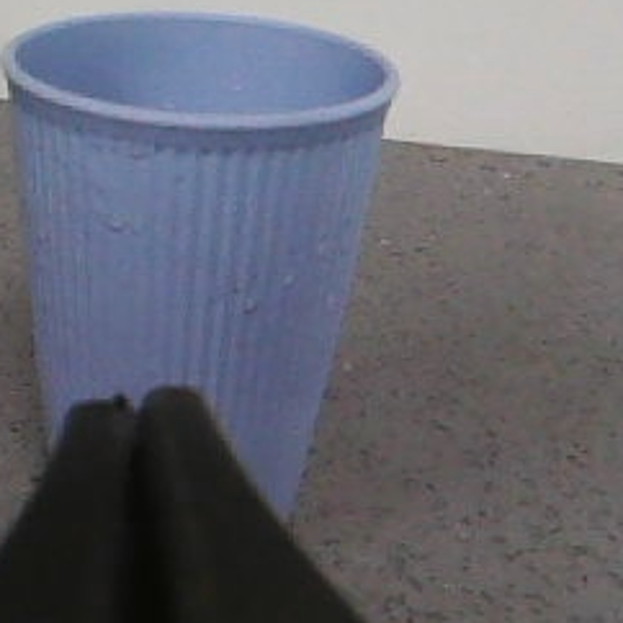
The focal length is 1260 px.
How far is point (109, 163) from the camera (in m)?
0.233
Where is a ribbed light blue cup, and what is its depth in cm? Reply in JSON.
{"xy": [199, 148], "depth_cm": 22.7}
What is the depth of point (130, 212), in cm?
23.6
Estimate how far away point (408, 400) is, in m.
0.347
